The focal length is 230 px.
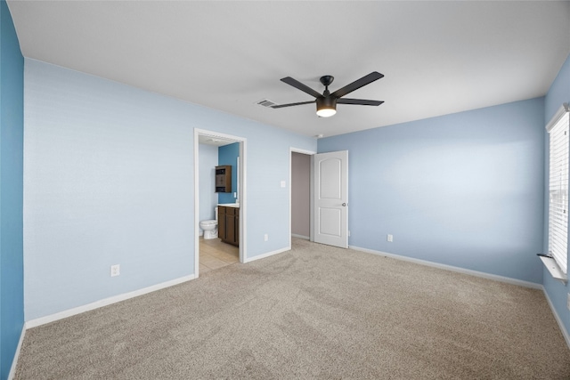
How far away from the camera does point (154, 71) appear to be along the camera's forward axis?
2.34 meters

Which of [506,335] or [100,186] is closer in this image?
[506,335]

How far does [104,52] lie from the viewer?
200 cm

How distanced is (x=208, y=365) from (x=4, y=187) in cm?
181

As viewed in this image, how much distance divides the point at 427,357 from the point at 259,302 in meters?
1.60

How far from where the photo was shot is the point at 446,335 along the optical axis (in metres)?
2.00

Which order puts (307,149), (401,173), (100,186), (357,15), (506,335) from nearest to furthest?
(357,15) < (506,335) < (100,186) < (401,173) < (307,149)

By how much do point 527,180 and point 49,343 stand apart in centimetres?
545

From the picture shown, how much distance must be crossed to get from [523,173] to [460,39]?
7.78 ft

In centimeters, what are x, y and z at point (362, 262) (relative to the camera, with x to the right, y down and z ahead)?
(134, 126, 397)

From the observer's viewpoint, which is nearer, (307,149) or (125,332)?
(125,332)

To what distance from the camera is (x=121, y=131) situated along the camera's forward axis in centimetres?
258

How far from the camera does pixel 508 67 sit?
2225mm

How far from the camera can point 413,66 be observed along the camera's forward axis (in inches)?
87.0

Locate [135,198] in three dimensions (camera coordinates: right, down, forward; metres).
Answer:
(-1.75, 0.10, 2.68)

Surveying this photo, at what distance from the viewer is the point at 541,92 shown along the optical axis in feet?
9.11

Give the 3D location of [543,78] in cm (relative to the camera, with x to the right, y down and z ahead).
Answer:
(278, -119, 244)

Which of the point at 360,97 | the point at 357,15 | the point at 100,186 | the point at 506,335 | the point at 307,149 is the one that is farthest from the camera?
the point at 307,149

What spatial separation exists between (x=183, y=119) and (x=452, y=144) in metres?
4.07

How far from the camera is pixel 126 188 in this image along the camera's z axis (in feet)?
8.54

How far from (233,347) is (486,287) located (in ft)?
10.7

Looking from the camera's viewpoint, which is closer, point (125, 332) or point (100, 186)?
point (125, 332)

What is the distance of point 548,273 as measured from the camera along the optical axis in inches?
104
